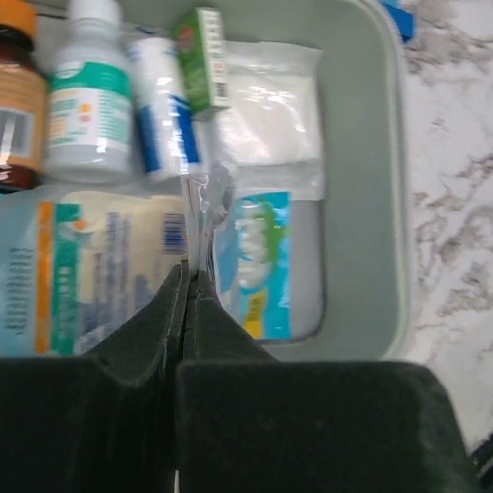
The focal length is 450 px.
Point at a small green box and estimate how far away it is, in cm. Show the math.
Position in the image: (200, 33)
Edge pixels: (195, 9), (210, 114)
Apparent span = √((210 - 195)² + (114 - 9)²) = 106 px
Physical span ≈ 6.0 cm
Distance = focal length · physical span / apparent span = 450 · 6.0 / 106 = 25.5 cm
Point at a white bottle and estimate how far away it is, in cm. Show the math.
Position in the image: (90, 113)
Edge pixels: (50, 86), (129, 89)
Apparent span = √((129 - 50)² + (89 - 86)²) = 79 px
Physical span ≈ 4.0 cm
Distance = focal length · physical span / apparent span = 450 · 4.0 / 79 = 22.8 cm
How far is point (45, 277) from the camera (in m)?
0.236
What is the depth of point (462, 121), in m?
0.399
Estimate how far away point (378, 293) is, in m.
0.266
